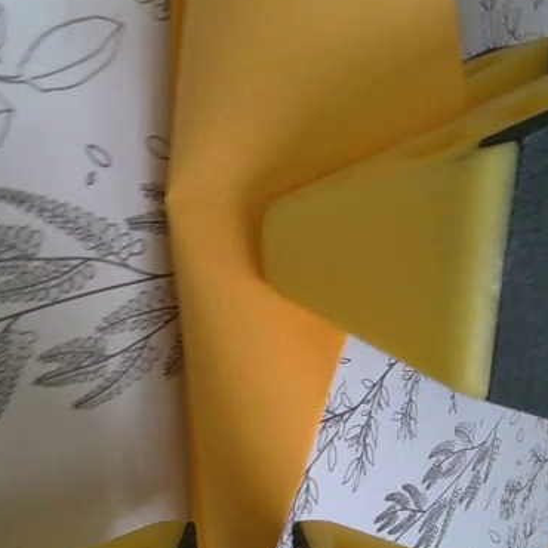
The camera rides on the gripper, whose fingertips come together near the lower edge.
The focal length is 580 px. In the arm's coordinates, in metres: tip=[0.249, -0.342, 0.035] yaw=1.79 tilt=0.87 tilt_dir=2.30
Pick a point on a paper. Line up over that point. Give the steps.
Paper: at (304, 126)
Where the gripper would land: (169, 514)
Gap right in the image ~ 0.015 m
Gap up in the image ~ 0.069 m
Image right, in the arm's axes = (cos(yaw), sin(yaw)) = (cos(1.79), sin(1.79)) = (-0.217, 0.976)
Image up, in the arm's axes = (-sin(yaw), cos(yaw)) = (-0.976, -0.217)
Move = gap right * image right + gap up * image up = 0.015 * (-0.217, 0.976) + 0.069 * (-0.976, -0.217) = (-0.071, 0.000) m
Target = tip + move = (0.249, -0.342) + (-0.071, 0.000) = (0.178, -0.342) m
Distance to move = sqrt((-0.071)**2 + 0.000**2) = 0.071 m
Already lined up (within 0.02 m)? 0.071 >= 0.02, so no
